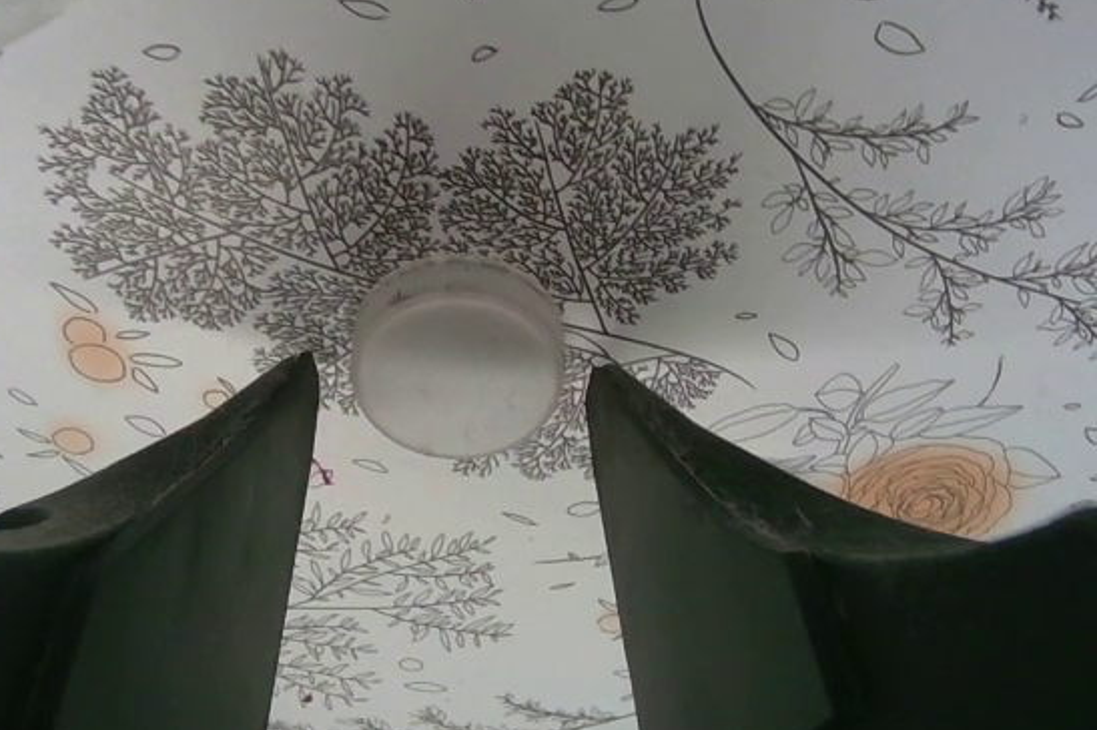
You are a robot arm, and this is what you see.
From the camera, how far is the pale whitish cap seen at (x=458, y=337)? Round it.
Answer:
About 14cm
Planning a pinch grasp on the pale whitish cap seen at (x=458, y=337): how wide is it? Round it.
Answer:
About 4cm
